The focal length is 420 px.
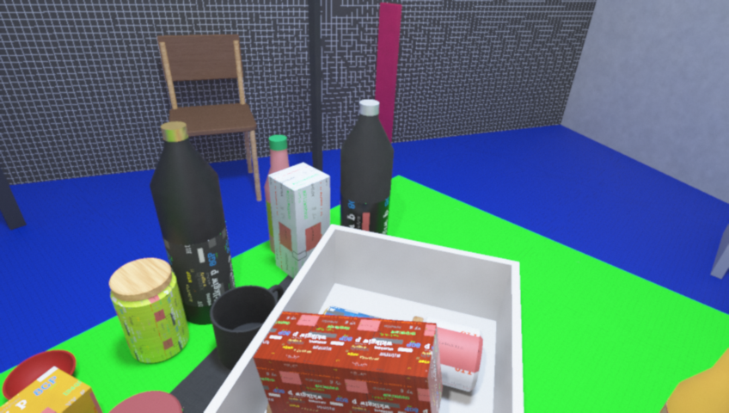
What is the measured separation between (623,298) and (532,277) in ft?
0.509

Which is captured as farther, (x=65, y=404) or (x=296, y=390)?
(x=65, y=404)

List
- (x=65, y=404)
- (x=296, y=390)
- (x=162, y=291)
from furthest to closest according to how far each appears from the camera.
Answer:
(x=162, y=291)
(x=65, y=404)
(x=296, y=390)

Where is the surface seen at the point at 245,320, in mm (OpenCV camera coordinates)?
(-185, 177, 653)

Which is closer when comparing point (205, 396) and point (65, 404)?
point (65, 404)

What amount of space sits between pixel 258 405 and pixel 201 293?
19.7 centimetres

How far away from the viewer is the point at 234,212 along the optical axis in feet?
7.670

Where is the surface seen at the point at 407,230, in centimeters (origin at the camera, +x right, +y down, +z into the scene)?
(9.4, 5.1, 90.8)

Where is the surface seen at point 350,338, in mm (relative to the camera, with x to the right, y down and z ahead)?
(-14, 129, 411)

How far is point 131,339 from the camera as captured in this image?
567 mm

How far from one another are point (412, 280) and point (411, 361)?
0.322 metres

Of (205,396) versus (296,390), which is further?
(205,396)

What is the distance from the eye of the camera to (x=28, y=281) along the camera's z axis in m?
1.805

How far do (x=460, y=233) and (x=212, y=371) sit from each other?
1.814 ft

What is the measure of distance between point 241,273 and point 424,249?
1.117ft

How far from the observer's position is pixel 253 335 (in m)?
0.556

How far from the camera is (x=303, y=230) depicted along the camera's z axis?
2.301 feet

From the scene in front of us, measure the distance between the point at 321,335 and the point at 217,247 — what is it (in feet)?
0.858

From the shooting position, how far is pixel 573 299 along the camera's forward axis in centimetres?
74.0

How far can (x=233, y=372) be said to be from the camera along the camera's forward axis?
1.469 feet

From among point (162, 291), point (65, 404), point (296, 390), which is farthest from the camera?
point (162, 291)

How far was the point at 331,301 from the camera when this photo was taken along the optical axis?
2.324 feet

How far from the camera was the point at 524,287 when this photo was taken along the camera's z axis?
0.762 meters
